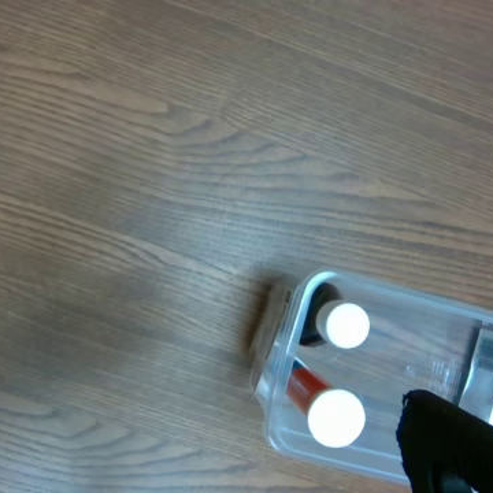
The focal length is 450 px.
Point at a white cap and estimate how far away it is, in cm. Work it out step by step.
Location: (337, 412)
Edge pixels: (336, 389), (336, 447)
Size in pixels = 447 - 389 = 58 px
True size ≈ 3.5 cm
Distance from the camera = focal length · true size / size in pixels = 450 · 3.5 / 58 = 27.2 cm
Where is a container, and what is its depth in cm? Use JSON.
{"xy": [422, 351], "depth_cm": 41.7}
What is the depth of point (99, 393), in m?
0.385
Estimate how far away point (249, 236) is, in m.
0.400
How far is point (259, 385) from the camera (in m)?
0.382
